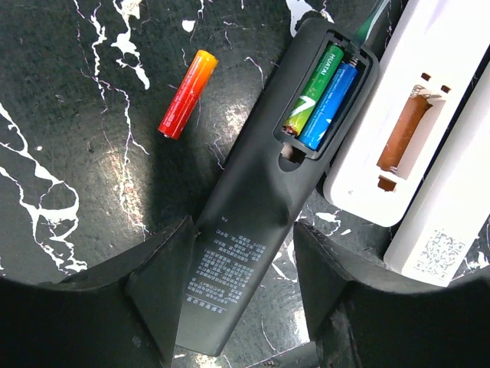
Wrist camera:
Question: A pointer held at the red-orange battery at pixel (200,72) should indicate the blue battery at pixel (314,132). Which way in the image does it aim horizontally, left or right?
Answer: Right.

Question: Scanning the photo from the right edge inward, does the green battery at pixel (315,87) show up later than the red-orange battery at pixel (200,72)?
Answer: No.

